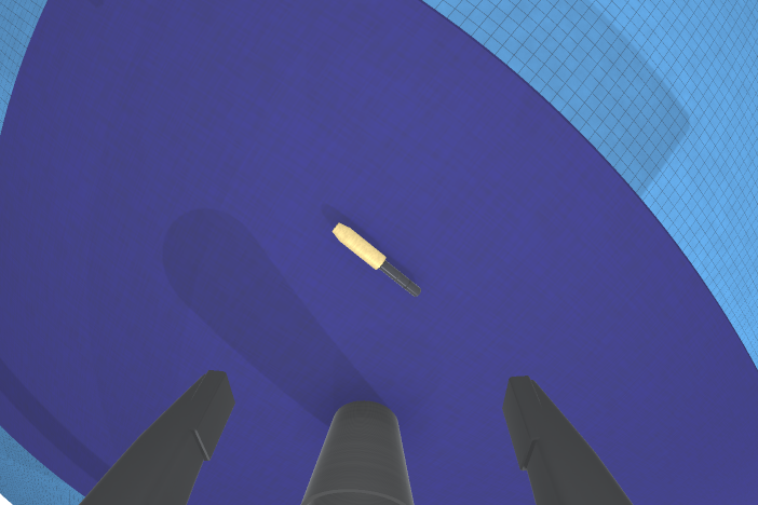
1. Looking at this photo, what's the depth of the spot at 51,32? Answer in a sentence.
That's 17.1 cm.
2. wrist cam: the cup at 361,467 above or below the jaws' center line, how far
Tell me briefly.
A correction of 10.0 cm down.
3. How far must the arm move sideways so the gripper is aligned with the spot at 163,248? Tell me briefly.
Approximately 14.6 cm left.
